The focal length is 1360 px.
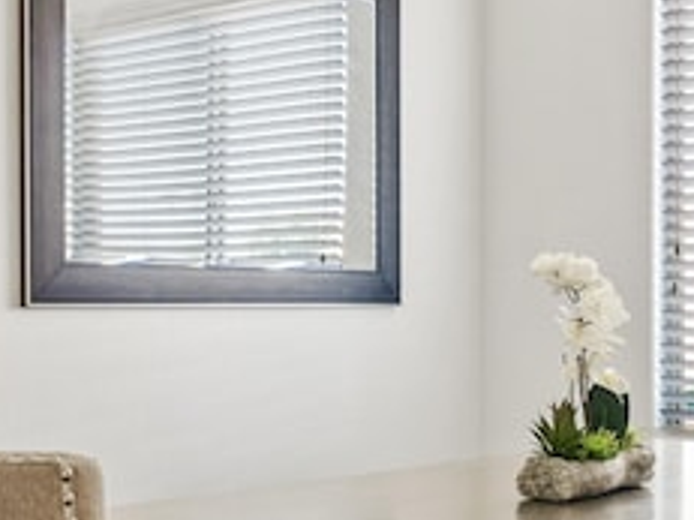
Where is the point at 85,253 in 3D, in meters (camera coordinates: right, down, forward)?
(-0.53, -0.01, 2.92)

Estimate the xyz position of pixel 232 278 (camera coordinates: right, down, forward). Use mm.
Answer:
(-258, 44, 3224)

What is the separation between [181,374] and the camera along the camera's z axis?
3.13 m

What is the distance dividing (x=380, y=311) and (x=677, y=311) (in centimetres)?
79

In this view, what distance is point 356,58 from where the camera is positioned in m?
3.58

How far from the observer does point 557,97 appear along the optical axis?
3.79m

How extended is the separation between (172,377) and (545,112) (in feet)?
4.46

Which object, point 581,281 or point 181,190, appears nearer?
point 581,281

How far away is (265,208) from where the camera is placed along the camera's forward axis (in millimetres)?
3316

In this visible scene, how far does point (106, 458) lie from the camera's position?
2980 millimetres

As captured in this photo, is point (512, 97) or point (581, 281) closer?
point (581, 281)

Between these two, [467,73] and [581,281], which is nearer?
[581,281]

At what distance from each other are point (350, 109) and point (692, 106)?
90cm

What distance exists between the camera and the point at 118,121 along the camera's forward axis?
117 inches

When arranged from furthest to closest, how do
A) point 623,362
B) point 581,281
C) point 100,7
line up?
point 623,362, point 100,7, point 581,281

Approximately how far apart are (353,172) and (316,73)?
10.7 inches

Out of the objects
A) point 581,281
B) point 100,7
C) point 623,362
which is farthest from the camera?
point 623,362

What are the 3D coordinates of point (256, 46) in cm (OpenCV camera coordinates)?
(-21, -50, 331)

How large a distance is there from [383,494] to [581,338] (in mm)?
395

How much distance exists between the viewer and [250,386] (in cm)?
329

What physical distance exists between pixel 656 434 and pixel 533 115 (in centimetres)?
97

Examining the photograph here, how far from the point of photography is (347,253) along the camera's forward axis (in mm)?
3532

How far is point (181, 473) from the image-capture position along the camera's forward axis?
3120 mm
